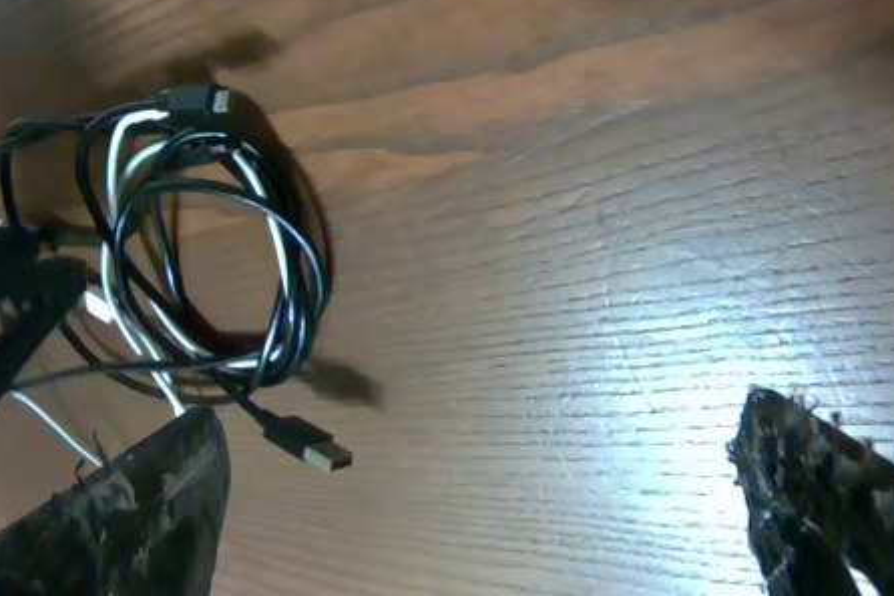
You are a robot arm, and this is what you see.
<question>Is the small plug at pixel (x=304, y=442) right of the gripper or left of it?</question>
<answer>left</answer>
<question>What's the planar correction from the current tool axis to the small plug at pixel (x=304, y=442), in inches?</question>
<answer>2.3 inches left, then 3.6 inches down</answer>
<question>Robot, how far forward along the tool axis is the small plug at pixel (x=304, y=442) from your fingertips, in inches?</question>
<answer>~4.2 inches</answer>
